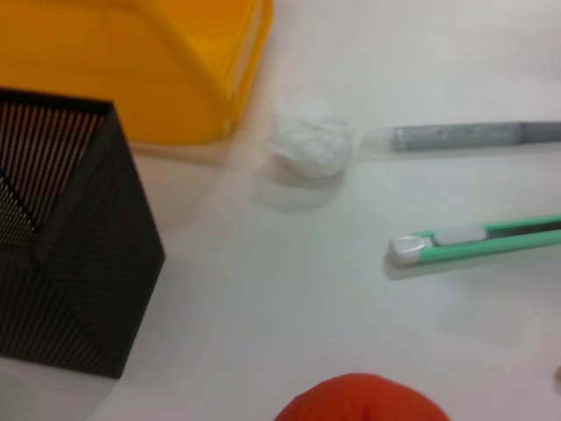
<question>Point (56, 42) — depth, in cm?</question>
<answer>Somewhere near 28.4 cm.</answer>
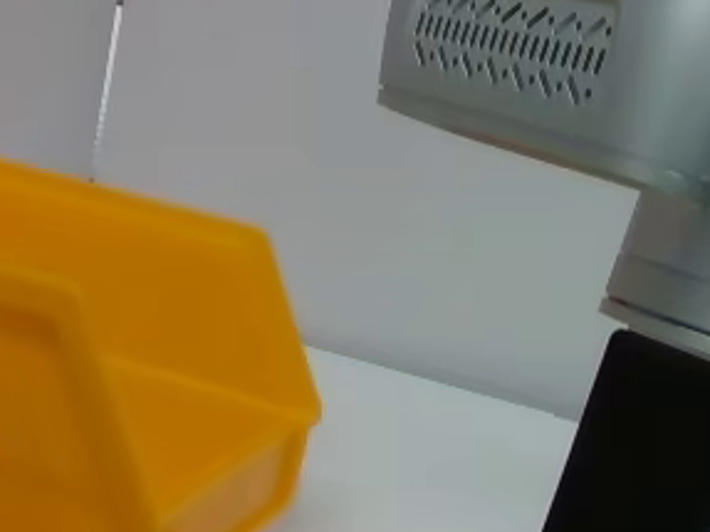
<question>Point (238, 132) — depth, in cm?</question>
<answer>Somewhere near 87.5 cm.</answer>
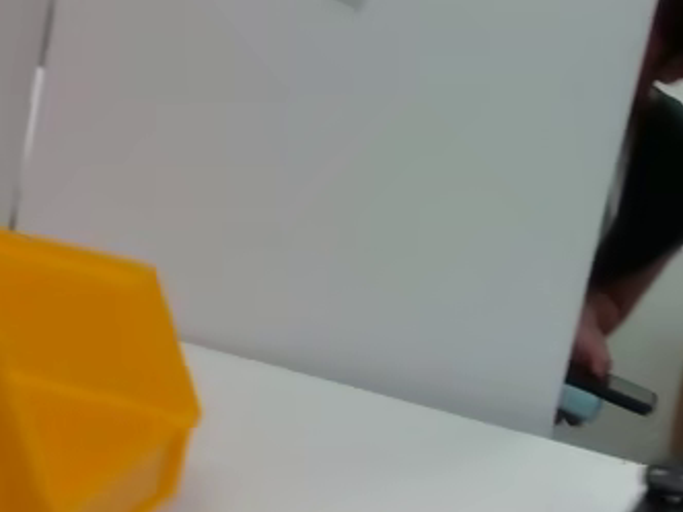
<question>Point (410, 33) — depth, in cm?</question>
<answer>Somewhere near 83.9 cm.</answer>
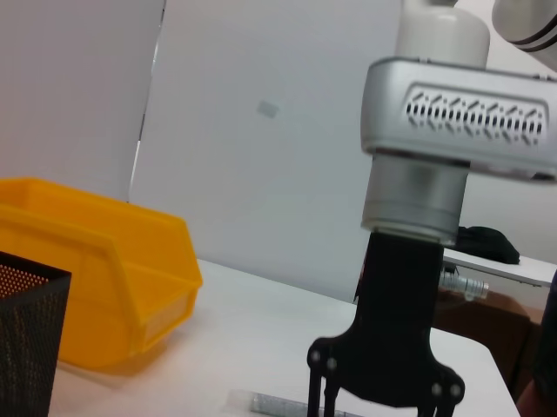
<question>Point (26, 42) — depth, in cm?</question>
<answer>Somewhere near 57.1 cm.</answer>
